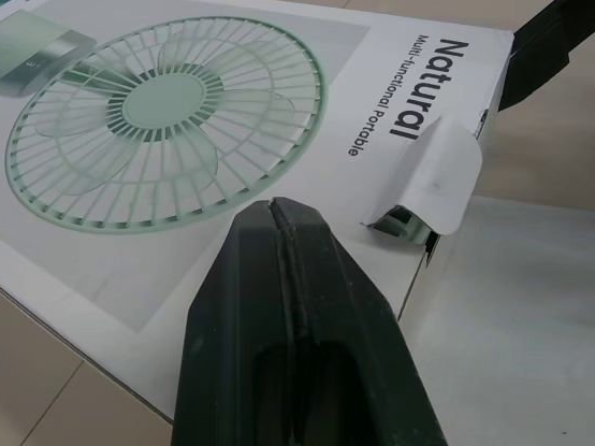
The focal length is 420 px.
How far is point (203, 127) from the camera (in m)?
0.12
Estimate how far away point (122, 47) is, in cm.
16.2
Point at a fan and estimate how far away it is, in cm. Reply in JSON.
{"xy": [167, 128], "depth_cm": 12.8}
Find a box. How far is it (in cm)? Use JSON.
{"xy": [95, 129], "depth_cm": 13.7}
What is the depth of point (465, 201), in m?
0.09
